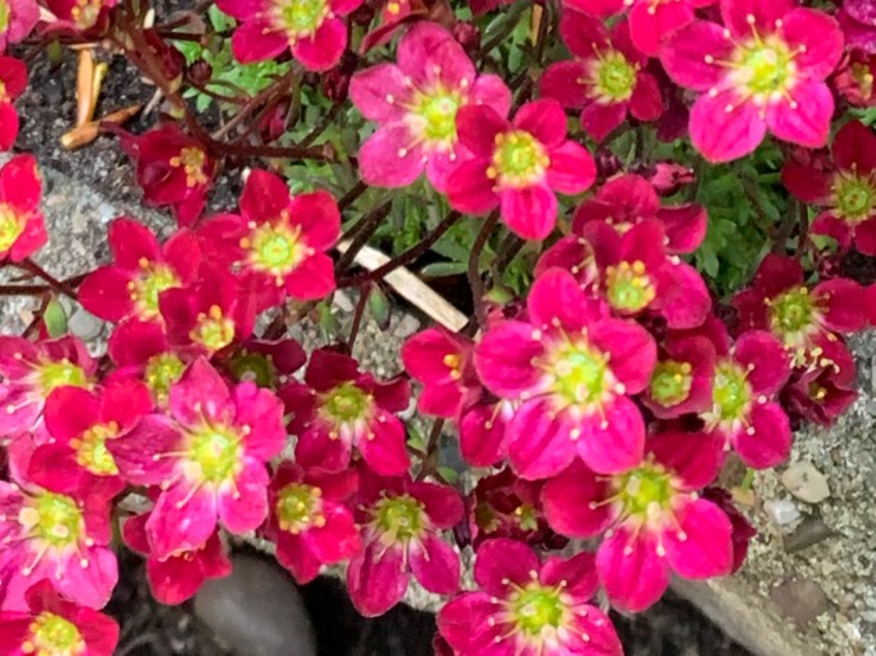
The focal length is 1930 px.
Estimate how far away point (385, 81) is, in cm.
23.3
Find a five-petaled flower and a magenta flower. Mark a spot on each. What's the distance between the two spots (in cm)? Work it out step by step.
Five-petaled flower: at (757, 70), depth ≈ 21.7 cm
Magenta flower: at (568, 380), depth ≈ 20.7 cm
Difference across the image ≈ 4.0 cm
Depth difference = 21.7 - 20.7 = 1.0 cm
Straight-line distance = √(difference across the image² + depth difference²) = √(4.0² + 1.0²) = 4.1 cm
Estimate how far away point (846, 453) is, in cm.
31.3
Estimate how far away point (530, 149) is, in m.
0.221
